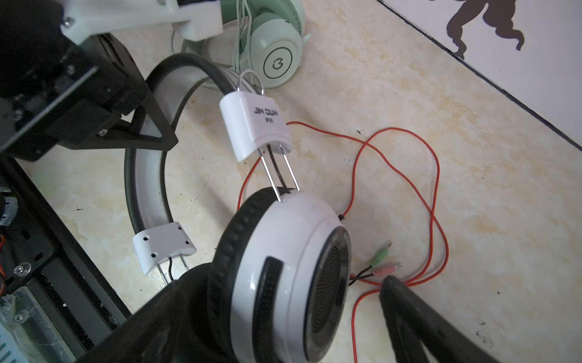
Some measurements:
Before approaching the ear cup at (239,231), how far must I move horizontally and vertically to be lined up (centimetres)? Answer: 1.9 centimeters to the left, 2.0 centimeters up
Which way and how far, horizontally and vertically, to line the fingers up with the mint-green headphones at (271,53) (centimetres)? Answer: 1.2 centimeters to the left, 9.8 centimeters up
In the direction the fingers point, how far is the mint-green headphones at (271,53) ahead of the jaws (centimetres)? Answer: ~28.3 centimeters
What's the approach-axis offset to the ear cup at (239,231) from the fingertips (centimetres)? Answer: ~1.4 centimeters
